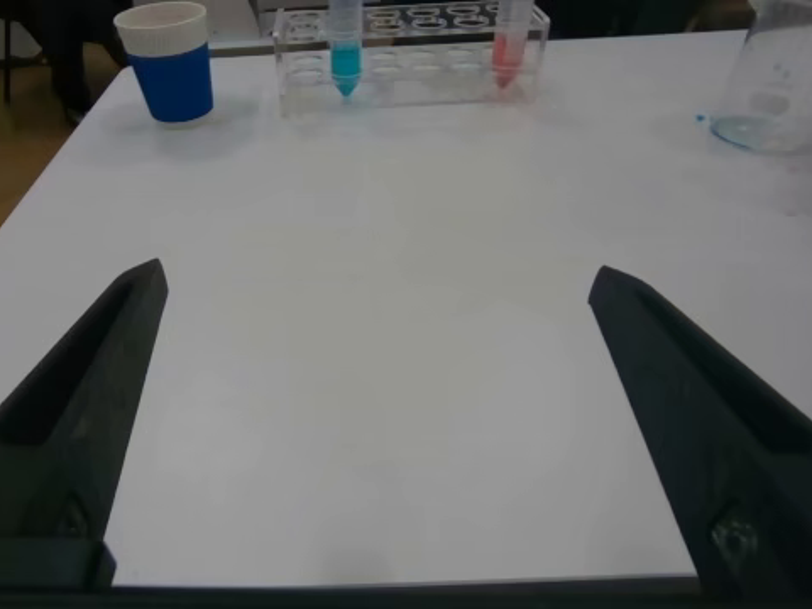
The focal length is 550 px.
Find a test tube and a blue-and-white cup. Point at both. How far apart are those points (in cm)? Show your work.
Test tube: at (515, 36), depth ≈ 47.6 cm
Blue-and-white cup: at (154, 48), depth ≈ 44.6 cm
Difference across the image ≈ 30.7 cm
Depth difference = 47.6 − 44.6 = 3.0 cm
Total distance = √(difference across the image² + depth difference²) = √(30.7² + 3.0²) = 30.8 cm
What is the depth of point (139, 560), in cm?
21.8
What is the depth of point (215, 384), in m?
0.282
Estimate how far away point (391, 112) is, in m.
0.506
